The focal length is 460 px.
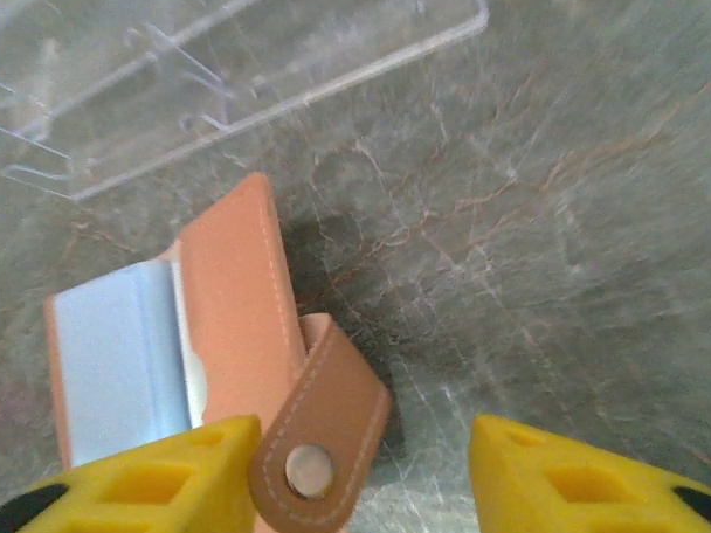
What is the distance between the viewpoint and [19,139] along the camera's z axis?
244 millimetres

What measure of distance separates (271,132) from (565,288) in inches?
4.35

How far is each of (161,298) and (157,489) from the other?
4.27 inches

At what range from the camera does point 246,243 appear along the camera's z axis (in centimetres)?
12.8

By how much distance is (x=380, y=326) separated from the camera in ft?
0.46

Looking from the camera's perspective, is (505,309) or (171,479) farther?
(505,309)

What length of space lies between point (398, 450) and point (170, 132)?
15.0cm

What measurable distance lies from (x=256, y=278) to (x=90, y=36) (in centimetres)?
13.8

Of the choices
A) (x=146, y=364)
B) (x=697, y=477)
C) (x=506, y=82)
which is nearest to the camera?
(x=697, y=477)

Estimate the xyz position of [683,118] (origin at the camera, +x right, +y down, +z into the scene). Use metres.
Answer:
(0.078, -0.035, 0.106)

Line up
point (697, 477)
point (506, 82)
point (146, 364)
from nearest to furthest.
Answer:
point (697, 477) < point (506, 82) < point (146, 364)

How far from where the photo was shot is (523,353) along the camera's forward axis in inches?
4.75

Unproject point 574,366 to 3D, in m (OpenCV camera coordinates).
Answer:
(0.056, 0.025, 0.115)

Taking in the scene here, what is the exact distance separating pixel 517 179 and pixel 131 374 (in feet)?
0.50

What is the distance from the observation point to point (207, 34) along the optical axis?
7.09 inches

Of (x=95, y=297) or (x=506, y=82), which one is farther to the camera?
(x=95, y=297)

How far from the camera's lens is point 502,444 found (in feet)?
0.25

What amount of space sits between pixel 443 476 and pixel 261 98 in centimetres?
13.9

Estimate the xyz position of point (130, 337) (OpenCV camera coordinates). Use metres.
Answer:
(-0.085, 0.027, 0.173)

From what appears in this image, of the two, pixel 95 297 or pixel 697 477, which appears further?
pixel 95 297

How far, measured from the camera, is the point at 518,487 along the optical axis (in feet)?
0.22

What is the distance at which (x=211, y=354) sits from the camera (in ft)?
0.47

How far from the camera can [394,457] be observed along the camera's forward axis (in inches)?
5.38
